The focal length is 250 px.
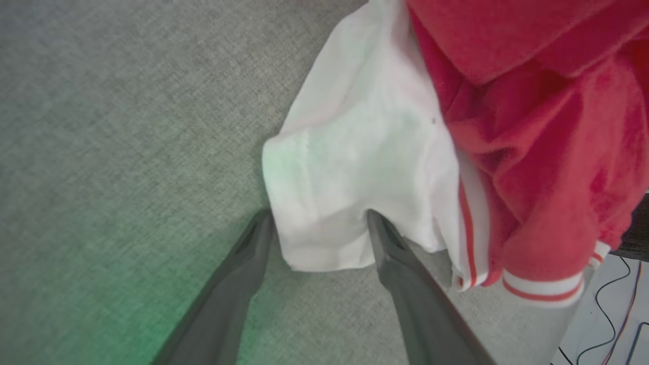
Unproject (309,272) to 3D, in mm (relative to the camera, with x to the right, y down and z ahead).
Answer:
(-7, 33, 102)

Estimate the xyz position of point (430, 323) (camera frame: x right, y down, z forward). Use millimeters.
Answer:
(26, 33, 61)

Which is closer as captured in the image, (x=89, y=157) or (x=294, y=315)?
(x=89, y=157)

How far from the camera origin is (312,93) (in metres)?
0.095

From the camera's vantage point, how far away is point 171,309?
0.270 ft

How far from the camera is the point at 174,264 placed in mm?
83

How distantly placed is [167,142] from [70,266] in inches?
1.88

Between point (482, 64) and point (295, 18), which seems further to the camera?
point (295, 18)

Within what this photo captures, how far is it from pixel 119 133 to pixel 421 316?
0.105m

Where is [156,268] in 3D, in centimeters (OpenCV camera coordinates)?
(-5.6, 2.5, 8.1)

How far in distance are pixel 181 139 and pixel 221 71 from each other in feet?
0.094

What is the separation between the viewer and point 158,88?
0.082 meters

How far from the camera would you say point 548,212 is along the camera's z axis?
0.080 m

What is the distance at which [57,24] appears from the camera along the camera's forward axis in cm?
7.2

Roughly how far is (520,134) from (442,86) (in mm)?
29

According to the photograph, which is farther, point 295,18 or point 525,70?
point 295,18

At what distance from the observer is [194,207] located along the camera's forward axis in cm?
8.5

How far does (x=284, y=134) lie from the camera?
0.297ft

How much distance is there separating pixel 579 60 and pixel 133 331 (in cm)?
15.3

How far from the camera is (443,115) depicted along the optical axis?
0.288 feet
